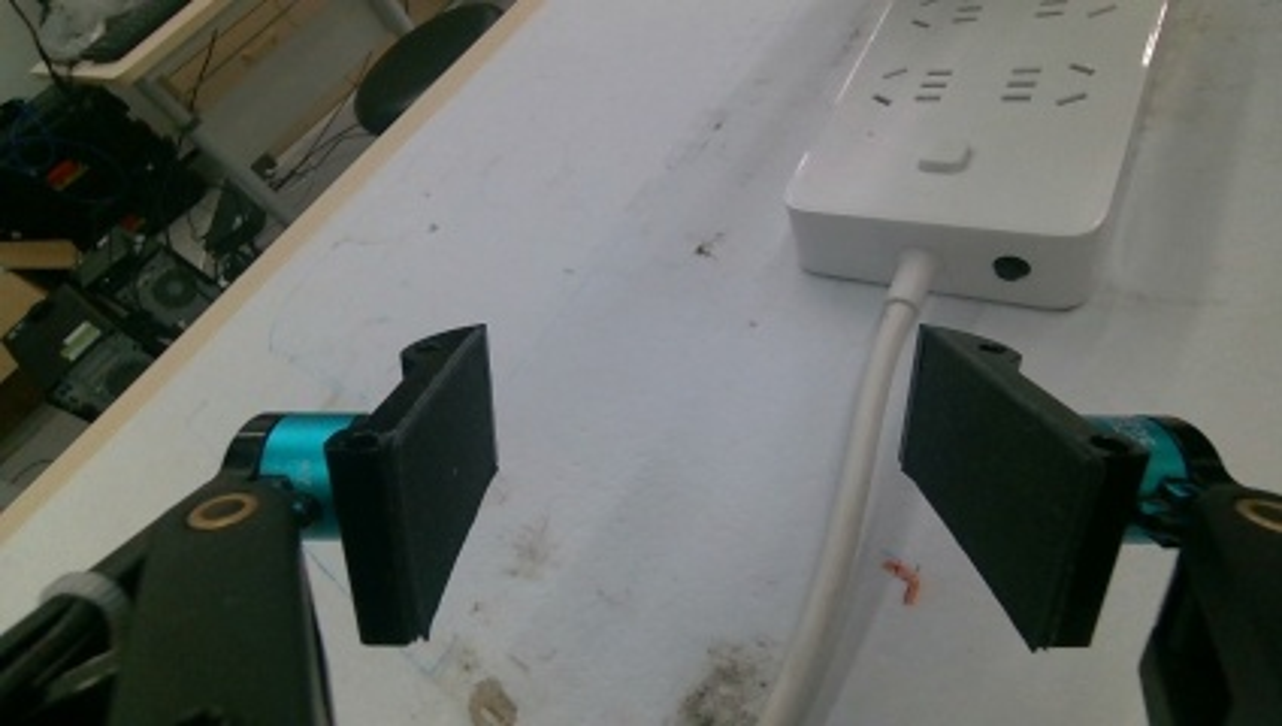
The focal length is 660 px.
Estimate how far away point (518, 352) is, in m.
0.253
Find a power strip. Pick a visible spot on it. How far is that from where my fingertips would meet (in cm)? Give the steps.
Where the fingertips would meet: at (700, 400), depth ≈ 11.2 cm
Power strip: at (963, 164), depth ≈ 18.4 cm
Ahead = object depth - fingertip depth = 18.4 - 11.2 = 7.2 cm
Right of the fingertips ≈ 8.1 cm
Down from the fingertips ≈ -6.2 cm
Straight-line distance = √(ahead² + right² + down²) = √(7.2² + 8.1² + (-6.2)²) = 12.5 cm
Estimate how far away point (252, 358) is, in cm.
32.4
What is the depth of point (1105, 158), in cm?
16.9
